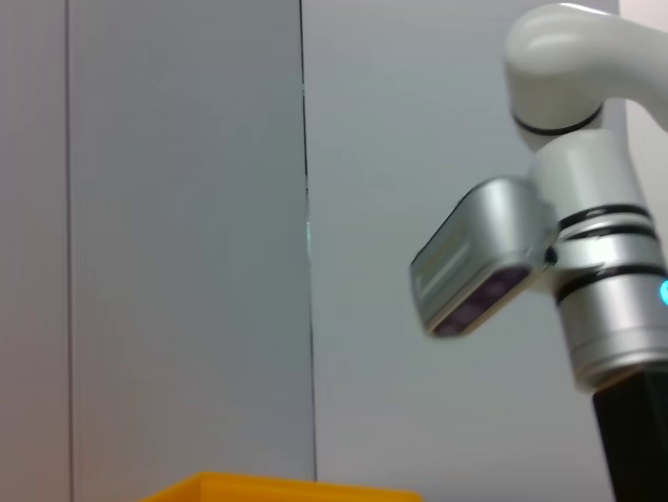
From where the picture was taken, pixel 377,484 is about 84 cm away.
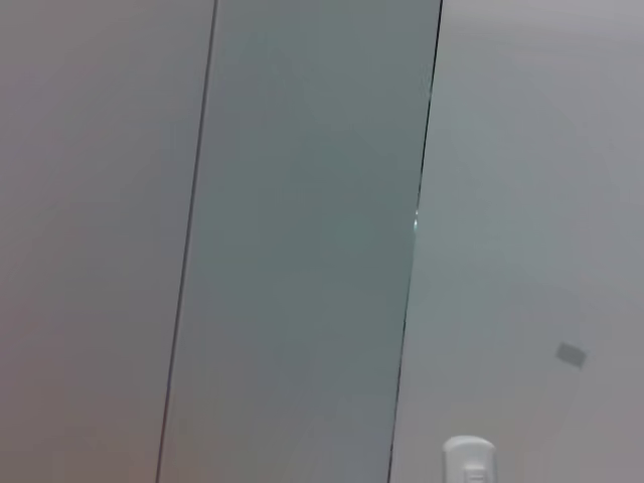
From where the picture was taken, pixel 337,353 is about 67 cm away.
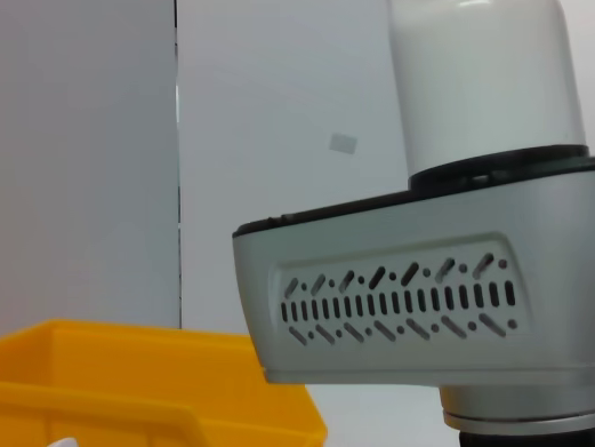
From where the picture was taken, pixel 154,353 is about 49 cm away.
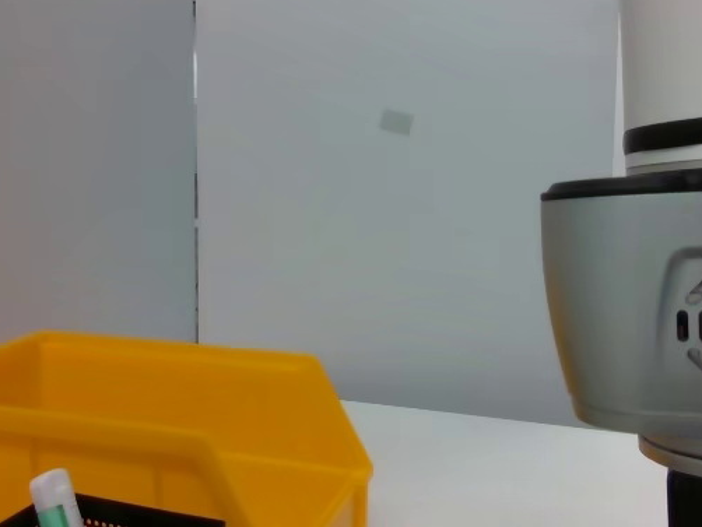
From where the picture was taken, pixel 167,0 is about 79 cm away.
